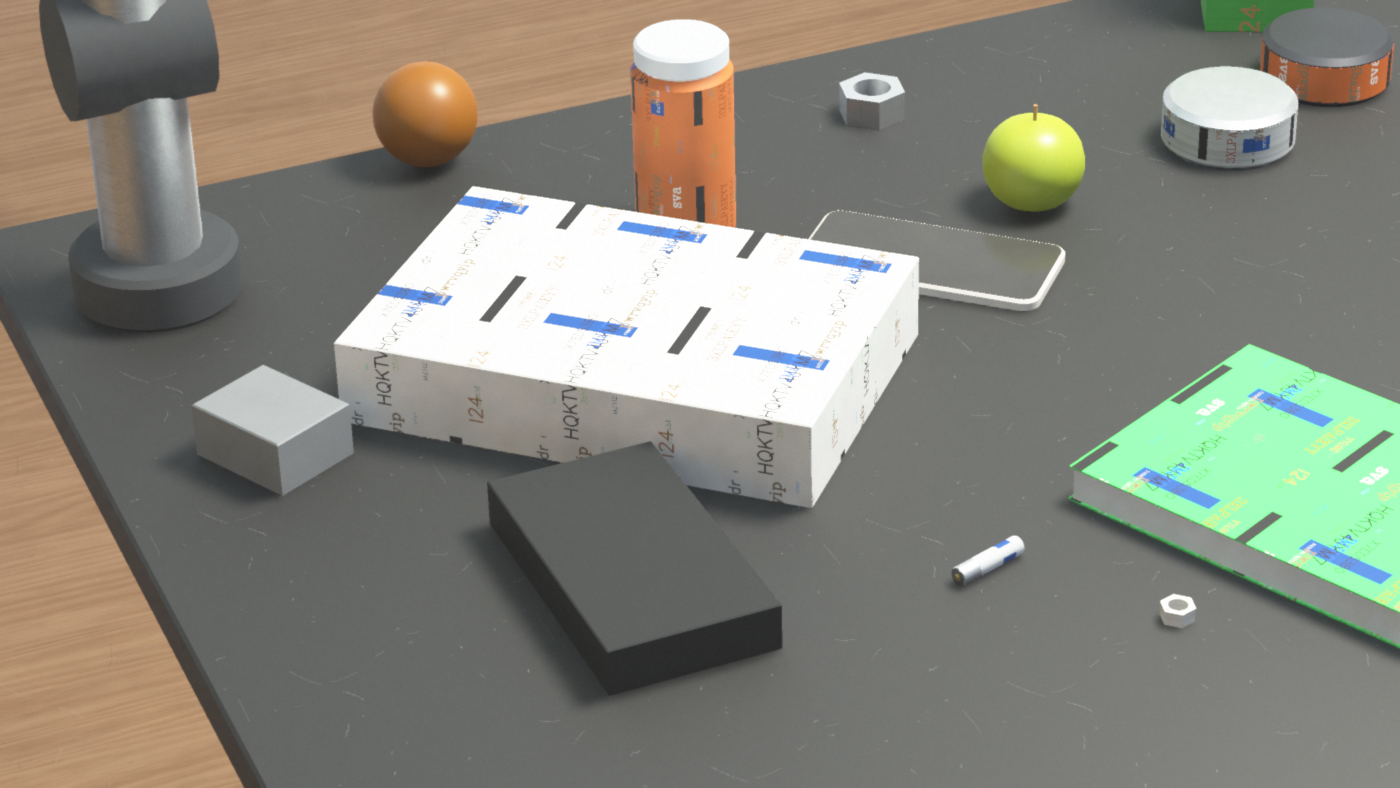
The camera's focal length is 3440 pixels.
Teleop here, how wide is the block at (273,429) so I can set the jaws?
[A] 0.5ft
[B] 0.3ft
B
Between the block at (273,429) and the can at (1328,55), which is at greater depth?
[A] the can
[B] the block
A
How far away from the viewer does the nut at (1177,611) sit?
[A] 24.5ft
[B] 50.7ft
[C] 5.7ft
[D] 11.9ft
C
